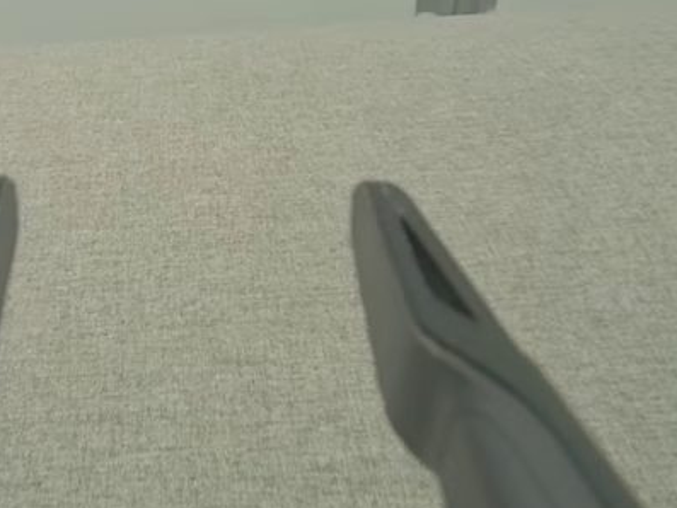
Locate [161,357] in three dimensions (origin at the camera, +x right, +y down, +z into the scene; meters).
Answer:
(-0.054, 0.032, 0.257)

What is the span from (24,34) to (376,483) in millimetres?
641

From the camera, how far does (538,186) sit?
0.33 metres

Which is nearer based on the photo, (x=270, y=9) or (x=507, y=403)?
(x=507, y=403)

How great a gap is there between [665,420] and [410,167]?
12.9 centimetres

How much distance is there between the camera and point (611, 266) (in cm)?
29.7

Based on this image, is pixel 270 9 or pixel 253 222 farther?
pixel 270 9

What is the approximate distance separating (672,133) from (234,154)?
175 mm

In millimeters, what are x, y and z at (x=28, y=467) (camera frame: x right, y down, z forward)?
(-85, 60, 226)

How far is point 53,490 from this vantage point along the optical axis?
8.71 inches

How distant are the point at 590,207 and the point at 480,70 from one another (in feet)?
0.38

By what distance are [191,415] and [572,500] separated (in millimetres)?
181

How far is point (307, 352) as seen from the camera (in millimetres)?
261

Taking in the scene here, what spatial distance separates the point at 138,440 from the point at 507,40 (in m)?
0.30

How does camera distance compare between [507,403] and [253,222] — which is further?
[253,222]

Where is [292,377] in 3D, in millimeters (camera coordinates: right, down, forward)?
(-14, 36, 254)

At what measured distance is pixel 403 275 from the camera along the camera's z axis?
94mm

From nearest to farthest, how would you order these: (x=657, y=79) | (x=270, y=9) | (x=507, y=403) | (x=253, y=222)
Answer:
(x=507, y=403) → (x=253, y=222) → (x=657, y=79) → (x=270, y=9)

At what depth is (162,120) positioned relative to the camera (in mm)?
367

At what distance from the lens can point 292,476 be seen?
0.756 feet

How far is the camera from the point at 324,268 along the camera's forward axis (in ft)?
0.95

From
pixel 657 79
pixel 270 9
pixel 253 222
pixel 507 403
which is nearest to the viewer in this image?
pixel 507 403

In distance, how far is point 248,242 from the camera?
11.74 inches
